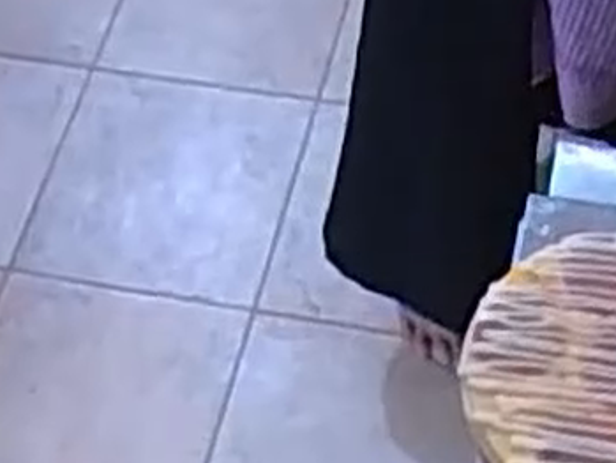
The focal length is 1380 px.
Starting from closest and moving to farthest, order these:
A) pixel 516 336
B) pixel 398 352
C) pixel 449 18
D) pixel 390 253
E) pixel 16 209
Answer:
pixel 516 336, pixel 449 18, pixel 390 253, pixel 398 352, pixel 16 209

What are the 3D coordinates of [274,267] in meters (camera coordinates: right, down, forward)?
(-0.038, 0.042, 1.614)

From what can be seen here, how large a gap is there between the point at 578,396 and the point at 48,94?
4.225 feet

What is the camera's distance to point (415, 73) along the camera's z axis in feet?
3.84

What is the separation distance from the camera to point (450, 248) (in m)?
1.29

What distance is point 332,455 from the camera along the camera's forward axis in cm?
149.1

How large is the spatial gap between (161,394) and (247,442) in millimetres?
116

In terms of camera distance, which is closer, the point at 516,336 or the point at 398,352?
the point at 516,336

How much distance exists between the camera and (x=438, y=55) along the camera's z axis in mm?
1141

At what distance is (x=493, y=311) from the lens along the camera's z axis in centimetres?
65.5

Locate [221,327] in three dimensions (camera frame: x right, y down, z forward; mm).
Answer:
(-98, 111, 1603)

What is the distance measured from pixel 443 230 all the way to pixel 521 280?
61.5 cm

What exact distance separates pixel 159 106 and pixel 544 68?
2.625ft

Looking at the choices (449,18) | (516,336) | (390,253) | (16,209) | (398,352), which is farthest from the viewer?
(16,209)

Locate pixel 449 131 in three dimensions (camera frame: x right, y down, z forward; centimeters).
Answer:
(12.2, -8.6, 118.3)

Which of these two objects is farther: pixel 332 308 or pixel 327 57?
pixel 327 57

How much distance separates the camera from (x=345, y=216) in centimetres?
132.7

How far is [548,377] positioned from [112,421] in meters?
0.97

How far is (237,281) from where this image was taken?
5.340 ft

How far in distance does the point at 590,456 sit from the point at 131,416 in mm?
982

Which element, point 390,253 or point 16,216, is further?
point 16,216

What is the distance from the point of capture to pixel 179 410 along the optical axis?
1.54 metres

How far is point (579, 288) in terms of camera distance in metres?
0.66
